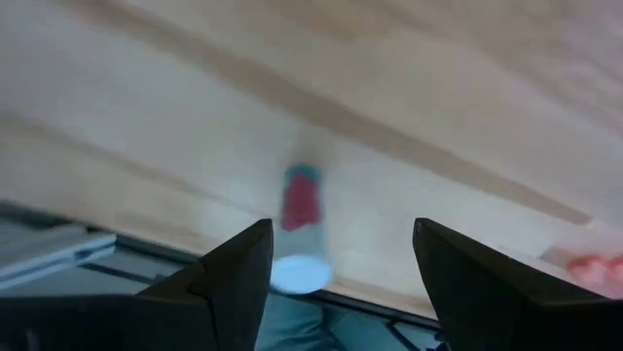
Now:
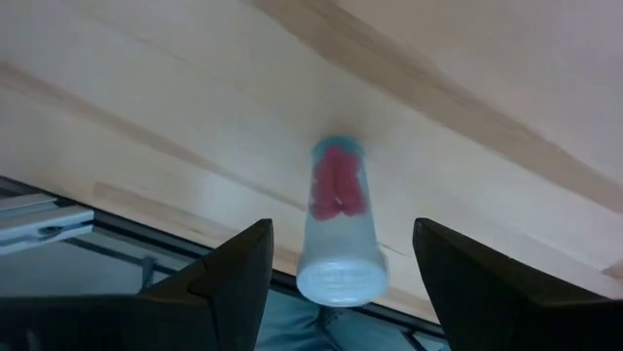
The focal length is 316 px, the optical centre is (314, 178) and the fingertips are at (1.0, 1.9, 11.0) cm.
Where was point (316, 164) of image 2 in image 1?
[285, 188]
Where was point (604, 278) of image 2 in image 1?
[542, 262]
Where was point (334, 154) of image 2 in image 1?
[297, 181]
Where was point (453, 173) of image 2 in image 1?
[396, 188]
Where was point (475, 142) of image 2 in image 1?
[409, 164]
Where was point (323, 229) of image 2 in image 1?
[290, 237]
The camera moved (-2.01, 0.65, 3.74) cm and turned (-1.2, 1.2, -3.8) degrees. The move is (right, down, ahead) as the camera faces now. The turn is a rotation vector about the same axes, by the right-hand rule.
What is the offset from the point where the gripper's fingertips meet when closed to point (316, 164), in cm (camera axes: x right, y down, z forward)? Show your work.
Match in image 1: (285, 188)
Lens distortion: small
Corrected for the turn = (285, 188) rotated by (1.2, -1.2, 3.8) degrees = (278, 179)
Shift in x = 278 − 316 = -38 px
Pixels from centre = 278 − 314 = -36 px
Depth = (focal length × move right − pixels from centre × move ahead) ÷ shift = (316 × (-2.01) − (-36) × 3.74) ÷ (-38) = (-635.16 − (-134.64)) ÷ (-38) = -500.52 ÷ (-38) = 13.2 cm
Right of the camera = (x − centre x) × depth ÷ focal length = (316 − 314) × 13.2 ÷ 316 = 0.1 cm
Down from the camera = (y − centre y) × depth ÷ focal length = (164 − 178) × 13.2 ÷ 316 = -0.6 cm
Offset = (right, down, depth) − fingertips = (0.1, -0.6, 13.2) − (1.0, 1.9, 11.0) = (-0.9, -2.5, 2.2) cm
Between the fingers? no
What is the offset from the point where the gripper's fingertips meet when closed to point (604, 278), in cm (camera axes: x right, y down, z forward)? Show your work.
Match in image 1: (542, 262)
Lens distortion: small
Corrected for the turn = (542, 262) rotated by (1.2, -1.2, 3.8) degrees = (525, 268)
Shift in x = 525 − 604 = -79 px
Pixels from centre = 525 − 314 = 211 px
Depth = (focal length × move right − pixels from centre × move ahead) ÷ shift = (316 × (-2.01) − 211 × 3.74) ÷ (-79) = (-635.16 − 789.14) ÷ (-79) = -1424.3 ÷ (-79) = 18.0 cm
Right of the camera ≈ 16.7 cm
Down from the camera ≈ 5.7 cm
Offset = (right, down, depth) − fingertips = (16.7, 5.7, 18.0) − (1.0, 1.9, 11.0) = (15.7, 3.8, 7.0) cm
Between the fingers? no
